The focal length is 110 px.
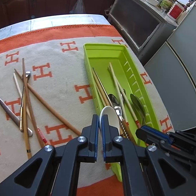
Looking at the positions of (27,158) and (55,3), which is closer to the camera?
(27,158)

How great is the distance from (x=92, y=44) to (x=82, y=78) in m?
0.09

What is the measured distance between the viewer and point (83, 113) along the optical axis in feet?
0.73

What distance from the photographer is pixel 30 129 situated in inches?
7.08

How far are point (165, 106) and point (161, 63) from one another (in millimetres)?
293

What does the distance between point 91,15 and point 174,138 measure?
52.7 cm

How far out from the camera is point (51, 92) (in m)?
0.22

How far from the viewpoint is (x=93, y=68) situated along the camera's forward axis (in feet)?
0.86

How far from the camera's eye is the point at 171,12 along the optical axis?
454 millimetres

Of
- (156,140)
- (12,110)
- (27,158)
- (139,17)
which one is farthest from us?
(139,17)

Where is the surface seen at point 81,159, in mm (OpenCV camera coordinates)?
(-13, 47, 72)

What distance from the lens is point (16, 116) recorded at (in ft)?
0.59

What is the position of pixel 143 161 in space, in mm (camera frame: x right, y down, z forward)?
(34, 50, 67)

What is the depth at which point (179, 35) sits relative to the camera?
1.316 ft

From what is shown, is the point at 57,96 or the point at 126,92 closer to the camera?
the point at 57,96

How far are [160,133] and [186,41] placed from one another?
1.865ft

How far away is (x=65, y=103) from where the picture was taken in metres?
0.22

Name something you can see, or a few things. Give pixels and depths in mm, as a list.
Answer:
- table [68, 21]: 333 mm
- green tray [103, 51]: 269 mm
